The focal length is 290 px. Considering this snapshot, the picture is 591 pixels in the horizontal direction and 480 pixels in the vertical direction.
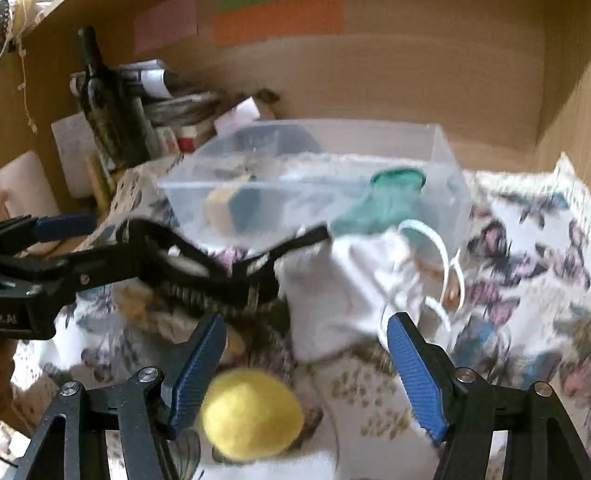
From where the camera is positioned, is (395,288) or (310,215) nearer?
(395,288)

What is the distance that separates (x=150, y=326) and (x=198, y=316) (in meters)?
0.03

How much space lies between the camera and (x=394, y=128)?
0.962 ft

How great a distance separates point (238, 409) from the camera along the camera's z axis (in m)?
0.10

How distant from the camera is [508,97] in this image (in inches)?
12.01

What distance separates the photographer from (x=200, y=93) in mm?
410

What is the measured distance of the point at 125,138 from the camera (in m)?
0.33

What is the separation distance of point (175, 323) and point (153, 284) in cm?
2.4

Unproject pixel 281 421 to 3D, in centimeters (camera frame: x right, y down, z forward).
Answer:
(-0.7, 7.9, 10.8)

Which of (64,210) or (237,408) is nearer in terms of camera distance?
(237,408)

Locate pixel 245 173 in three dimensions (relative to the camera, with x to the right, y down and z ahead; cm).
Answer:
(-6.9, -9.2, 38.8)

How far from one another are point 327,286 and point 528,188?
311 millimetres

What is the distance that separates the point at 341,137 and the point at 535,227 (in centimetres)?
24.1

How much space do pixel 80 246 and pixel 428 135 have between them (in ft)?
1.43

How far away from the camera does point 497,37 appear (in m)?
0.26

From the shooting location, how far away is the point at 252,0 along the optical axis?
325mm

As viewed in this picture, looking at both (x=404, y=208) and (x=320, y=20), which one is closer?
(x=404, y=208)

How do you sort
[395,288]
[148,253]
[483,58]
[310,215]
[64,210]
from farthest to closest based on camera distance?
[64,210], [483,58], [310,215], [395,288], [148,253]

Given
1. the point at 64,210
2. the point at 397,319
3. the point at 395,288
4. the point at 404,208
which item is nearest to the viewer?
the point at 397,319

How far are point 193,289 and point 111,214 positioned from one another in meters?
0.31

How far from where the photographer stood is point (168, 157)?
1.180 ft

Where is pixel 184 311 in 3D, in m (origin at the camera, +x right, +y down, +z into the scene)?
(-0.058, 0.037, 0.139)

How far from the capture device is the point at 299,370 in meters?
0.16
